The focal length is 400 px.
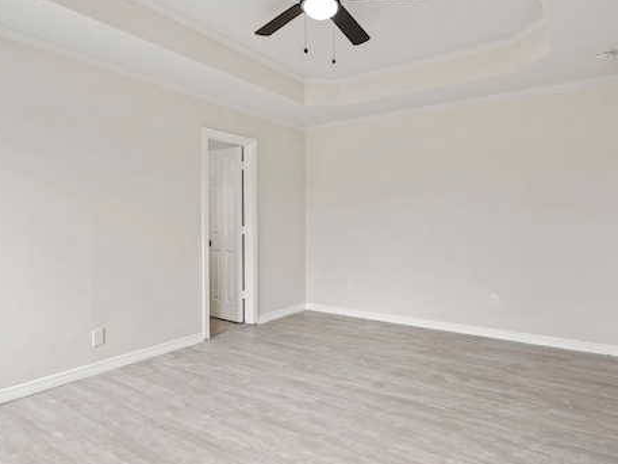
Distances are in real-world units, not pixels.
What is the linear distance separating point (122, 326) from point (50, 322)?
572 millimetres

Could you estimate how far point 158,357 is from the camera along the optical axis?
364 centimetres

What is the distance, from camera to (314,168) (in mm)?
5380

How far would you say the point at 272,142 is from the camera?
494cm

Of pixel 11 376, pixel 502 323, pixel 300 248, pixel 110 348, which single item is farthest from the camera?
pixel 300 248

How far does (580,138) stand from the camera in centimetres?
367

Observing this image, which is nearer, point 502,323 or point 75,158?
point 75,158

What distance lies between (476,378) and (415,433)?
3.43ft

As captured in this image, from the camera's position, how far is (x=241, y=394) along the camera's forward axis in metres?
2.89

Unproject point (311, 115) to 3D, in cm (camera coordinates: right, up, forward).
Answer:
(4, 141, 481)

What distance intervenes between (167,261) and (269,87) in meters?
1.95

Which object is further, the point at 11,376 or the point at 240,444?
the point at 11,376

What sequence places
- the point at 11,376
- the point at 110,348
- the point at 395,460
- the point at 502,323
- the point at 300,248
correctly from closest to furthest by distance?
the point at 395,460
the point at 11,376
the point at 110,348
the point at 502,323
the point at 300,248

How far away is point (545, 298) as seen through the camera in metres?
3.87

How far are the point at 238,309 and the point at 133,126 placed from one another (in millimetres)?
2386

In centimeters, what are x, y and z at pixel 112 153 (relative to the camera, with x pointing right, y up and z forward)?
(-162, 65, 332)

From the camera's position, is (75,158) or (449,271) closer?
(75,158)

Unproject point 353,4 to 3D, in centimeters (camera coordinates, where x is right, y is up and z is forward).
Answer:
(32, 164, 283)

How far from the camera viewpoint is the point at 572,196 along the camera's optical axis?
3722 millimetres

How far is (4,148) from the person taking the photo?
2710mm

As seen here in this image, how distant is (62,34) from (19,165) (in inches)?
37.5

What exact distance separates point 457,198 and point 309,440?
9.97 ft

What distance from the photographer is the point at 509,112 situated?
4029mm
